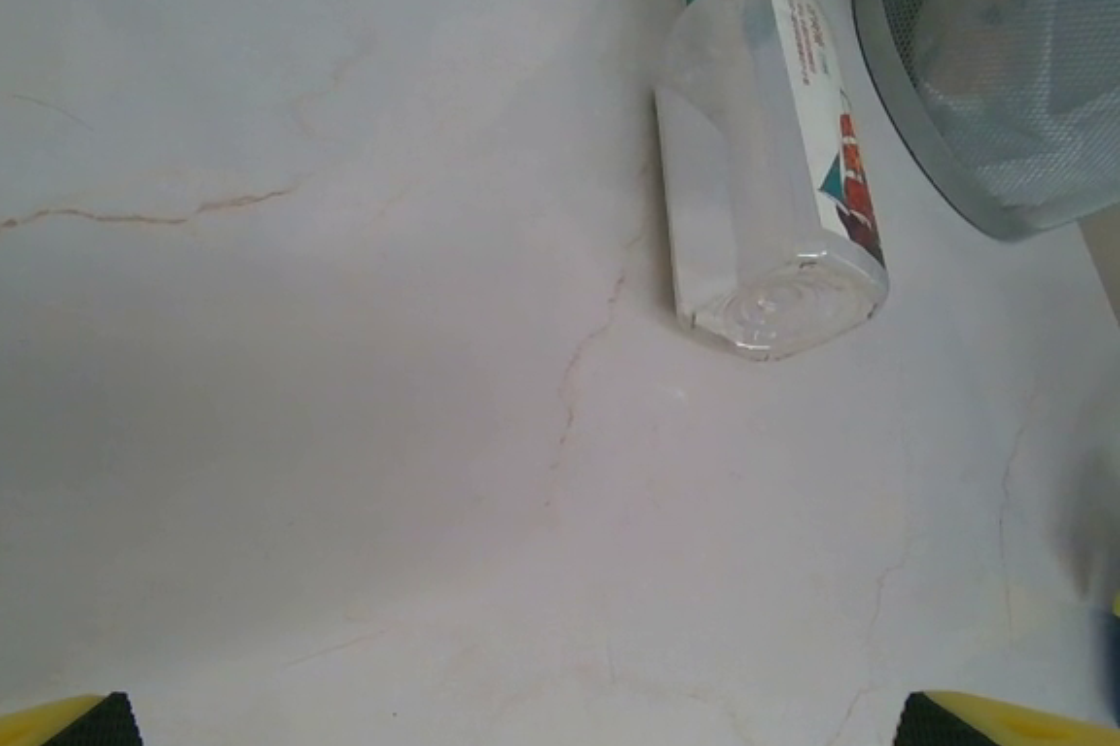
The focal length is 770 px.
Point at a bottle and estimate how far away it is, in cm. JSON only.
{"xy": [761, 177], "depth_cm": 25.0}
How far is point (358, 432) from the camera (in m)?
0.202
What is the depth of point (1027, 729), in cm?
7.9
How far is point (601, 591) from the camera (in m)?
0.231
